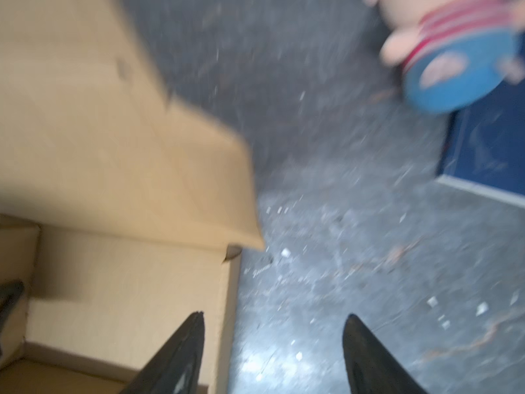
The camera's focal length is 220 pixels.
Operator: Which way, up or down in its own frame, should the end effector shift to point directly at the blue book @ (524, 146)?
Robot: Up
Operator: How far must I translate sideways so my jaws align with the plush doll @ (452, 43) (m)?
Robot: 0.156 metres right
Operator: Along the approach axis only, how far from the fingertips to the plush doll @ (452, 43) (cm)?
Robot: 16.1 centimetres
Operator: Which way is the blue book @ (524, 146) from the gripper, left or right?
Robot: Right
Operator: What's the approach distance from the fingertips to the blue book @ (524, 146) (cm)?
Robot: 15.7 centimetres
